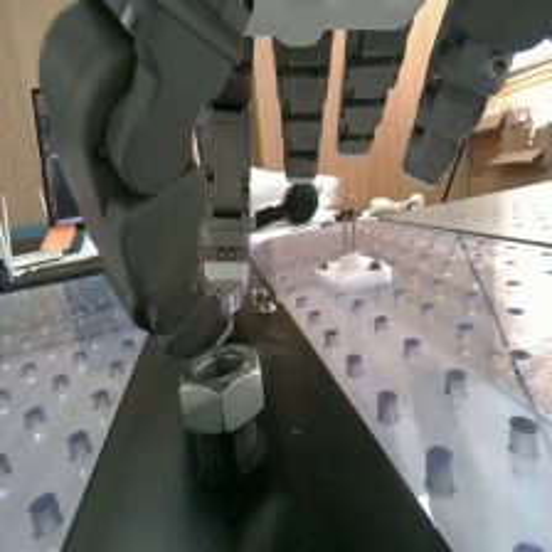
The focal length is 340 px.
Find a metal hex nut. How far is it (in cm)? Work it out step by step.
Position in the image: (220, 390)
Opposite edges: (221, 346), (221, 432)
Apparent size = 432 - 346 = 86 px
Physical size ≈ 1.9 cm
Distance from the camera = focal length * physical size / apparent size = 340 * 1.9 / 86 = 7.5 cm
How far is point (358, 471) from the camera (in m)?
0.072
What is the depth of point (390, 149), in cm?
280.4
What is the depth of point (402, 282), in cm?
19.9
